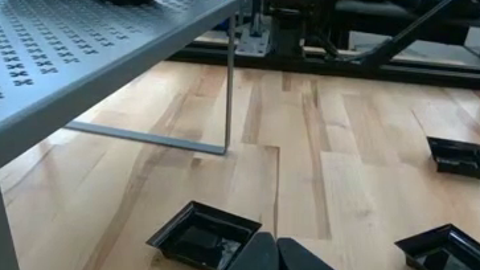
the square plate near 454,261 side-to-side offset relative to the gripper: right by 5.9 inches
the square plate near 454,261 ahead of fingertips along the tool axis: 7.2 inches
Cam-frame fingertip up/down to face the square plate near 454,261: down
